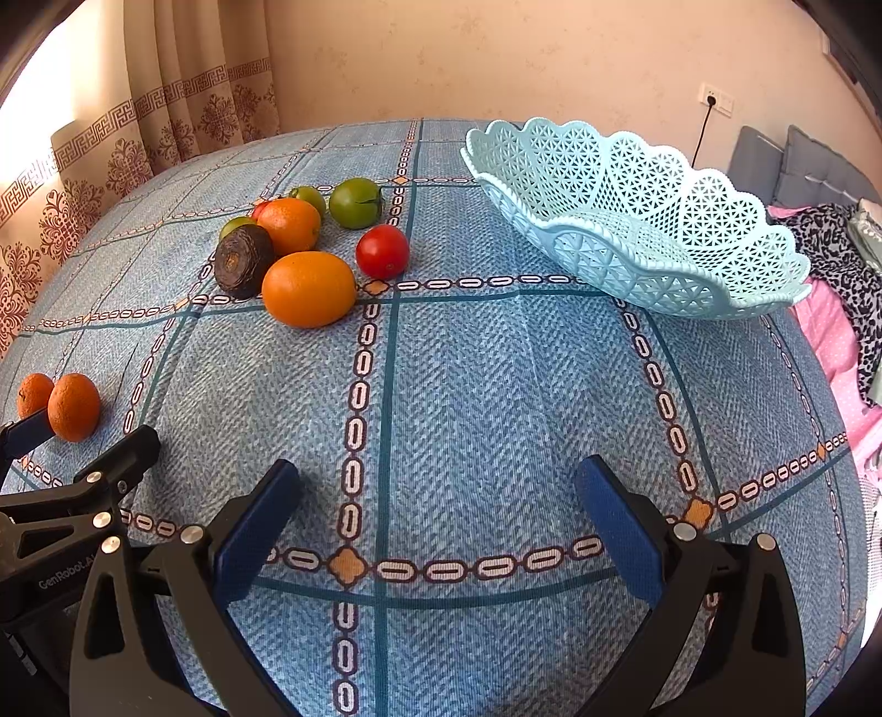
If the fingers spread to 40 millimetres, is the red tomato located at 384,250 narrow enough for them? Reply YES or NO.
Answer:
YES.
Which way along the image's horizontal axis does the light blue lattice basket located at 662,235 need to go to meet the dark brown fruit located at 243,255? Reply with left or right.
Answer:
Left.
Keeping the oval orange fruit located at 307,287 where it is, which way must the light blue lattice basket located at 662,235 be moved to reach it, right or left?
Answer:
Left.
Taking the light blue lattice basket located at 662,235 as reference, does the red tomato located at 384,250 lie to the right or left of it in the picture?
Answer:
Left.
